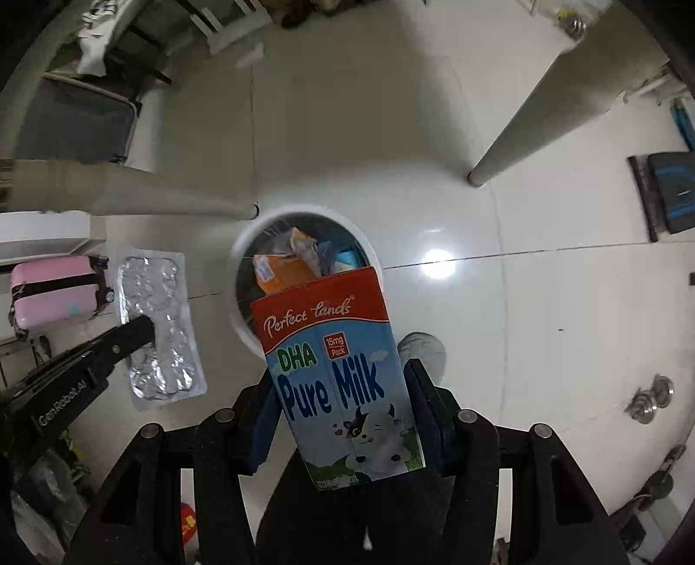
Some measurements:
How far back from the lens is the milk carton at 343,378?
9.6 centimeters.

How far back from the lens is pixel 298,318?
9.6 centimeters.

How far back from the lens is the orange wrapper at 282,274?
39.7 centimeters.

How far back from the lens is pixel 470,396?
59.4 centimeters.

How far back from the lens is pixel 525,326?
54.4 centimeters.

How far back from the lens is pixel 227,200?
49.9 centimeters.

